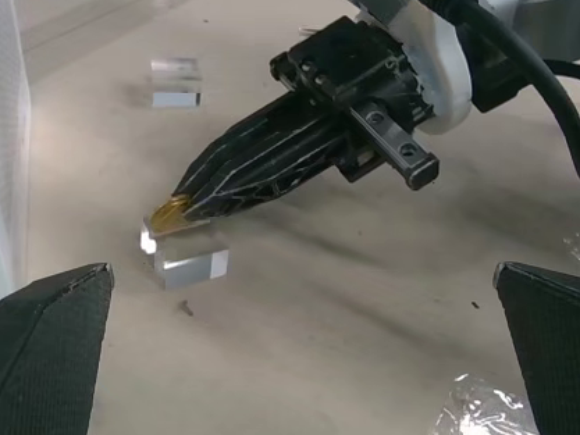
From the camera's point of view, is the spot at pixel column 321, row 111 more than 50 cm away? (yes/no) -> No
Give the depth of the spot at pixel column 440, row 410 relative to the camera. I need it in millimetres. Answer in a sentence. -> The spot at pixel column 440, row 410 lies at roughly 210 mm from the camera.
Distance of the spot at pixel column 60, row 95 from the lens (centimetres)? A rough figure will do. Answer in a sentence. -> The range from the camera to the spot at pixel column 60, row 95 is 32 cm.
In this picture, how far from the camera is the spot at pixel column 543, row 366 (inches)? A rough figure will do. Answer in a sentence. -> From where the picture was taken, the spot at pixel column 543, row 366 is about 3 in away.
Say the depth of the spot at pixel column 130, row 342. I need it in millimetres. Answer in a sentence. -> The spot at pixel column 130, row 342 lies at roughly 206 mm from the camera.
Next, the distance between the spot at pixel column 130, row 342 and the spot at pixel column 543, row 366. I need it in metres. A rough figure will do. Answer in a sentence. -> The direct distance between the spot at pixel column 130, row 342 and the spot at pixel column 543, row 366 works out to 0.16 m.
